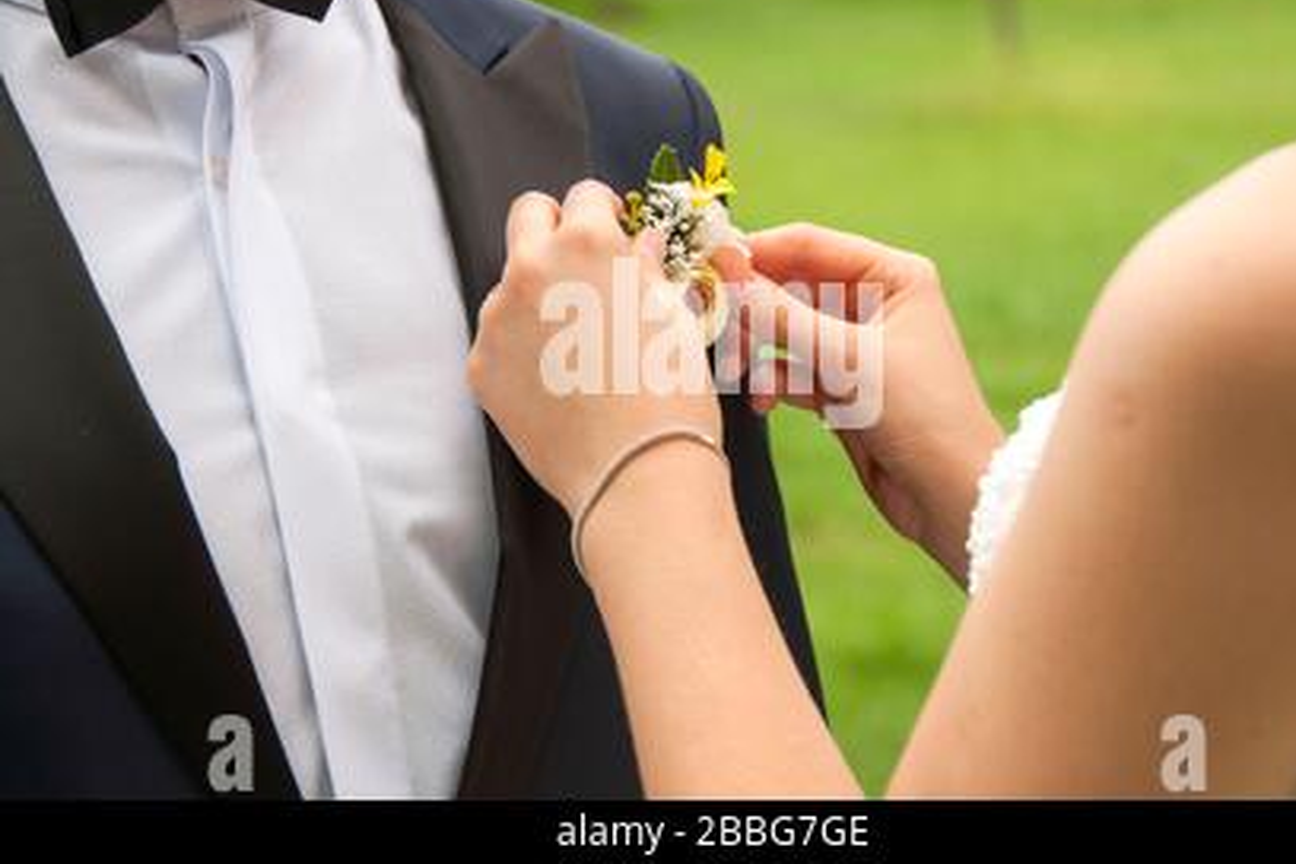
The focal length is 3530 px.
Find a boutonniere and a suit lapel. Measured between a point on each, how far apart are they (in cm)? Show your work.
Boutonniere: pixel (690, 230), depth ≈ 141.2 cm
Suit lapel: pixel (481, 189), depth ≈ 145.6 cm
Difference across the image ≈ 8.9 cm
Depth difference = 145.6 - 141.2 = 4.4 cm
Total distance = sqrt(difference across the image^2 + depth difference^2) = sqrt(8.9^2 + 4.4^2) = 9.9 cm
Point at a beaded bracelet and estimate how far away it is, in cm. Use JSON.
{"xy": [621, 465], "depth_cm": 129.7}
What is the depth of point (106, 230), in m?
1.387
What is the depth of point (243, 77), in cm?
144.1
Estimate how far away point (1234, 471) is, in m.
1.121
